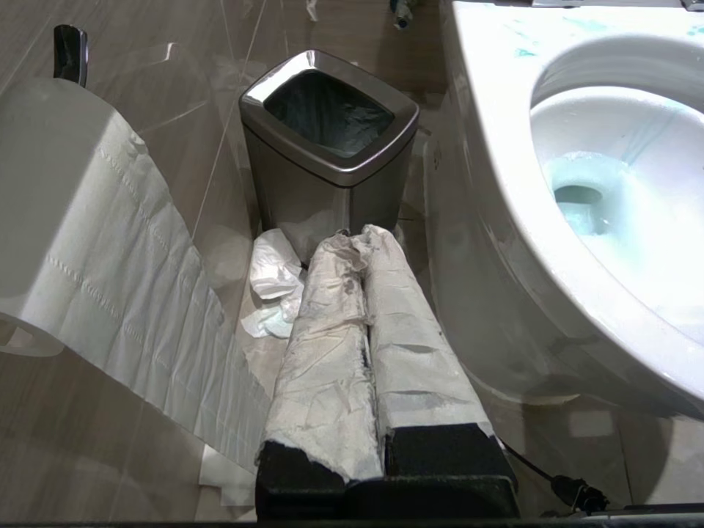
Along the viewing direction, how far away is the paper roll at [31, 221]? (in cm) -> 16.0
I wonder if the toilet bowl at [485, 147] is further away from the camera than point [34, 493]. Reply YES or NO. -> YES.
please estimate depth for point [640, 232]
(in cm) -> 61.9
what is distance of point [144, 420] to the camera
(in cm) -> 46.1
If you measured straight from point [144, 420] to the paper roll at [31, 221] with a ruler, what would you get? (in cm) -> 35.9
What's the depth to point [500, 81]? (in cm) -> 51.3
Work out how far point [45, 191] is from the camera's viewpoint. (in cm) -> 16.8
